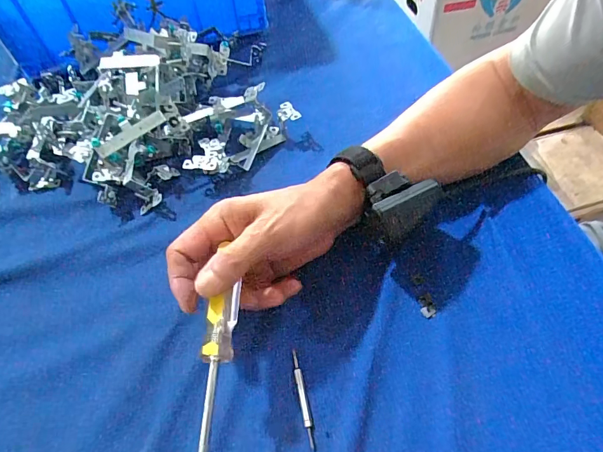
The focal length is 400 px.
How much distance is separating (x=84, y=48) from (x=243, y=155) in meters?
0.237

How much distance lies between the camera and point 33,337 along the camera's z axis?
33.2cm

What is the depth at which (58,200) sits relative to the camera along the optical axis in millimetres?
420

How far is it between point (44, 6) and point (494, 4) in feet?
3.739

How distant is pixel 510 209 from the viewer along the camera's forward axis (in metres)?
0.373

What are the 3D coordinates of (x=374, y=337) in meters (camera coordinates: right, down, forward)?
(0.061, 0.094, 0.335)

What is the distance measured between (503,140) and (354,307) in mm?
210

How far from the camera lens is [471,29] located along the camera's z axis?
117.7 centimetres

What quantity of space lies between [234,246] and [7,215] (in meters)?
0.297

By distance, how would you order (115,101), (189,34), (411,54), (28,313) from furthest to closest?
(411,54) > (189,34) > (115,101) > (28,313)

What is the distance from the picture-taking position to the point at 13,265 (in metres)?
0.377

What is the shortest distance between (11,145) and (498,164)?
0.505m

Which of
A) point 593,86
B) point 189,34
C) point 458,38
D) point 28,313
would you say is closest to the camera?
point 593,86

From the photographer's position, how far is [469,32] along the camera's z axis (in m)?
1.184

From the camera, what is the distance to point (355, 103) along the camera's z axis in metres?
0.622

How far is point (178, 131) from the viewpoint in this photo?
1.385 ft

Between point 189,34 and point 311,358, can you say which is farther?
point 189,34

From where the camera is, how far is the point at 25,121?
415 mm

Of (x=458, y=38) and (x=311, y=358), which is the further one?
(x=458, y=38)

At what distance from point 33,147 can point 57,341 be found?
0.217 meters

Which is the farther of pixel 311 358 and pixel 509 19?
pixel 509 19

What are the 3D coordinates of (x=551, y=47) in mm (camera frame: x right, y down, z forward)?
(193, -137, 308)

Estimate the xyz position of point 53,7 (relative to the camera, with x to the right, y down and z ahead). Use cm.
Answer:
(-29.6, -26.0, 47.9)
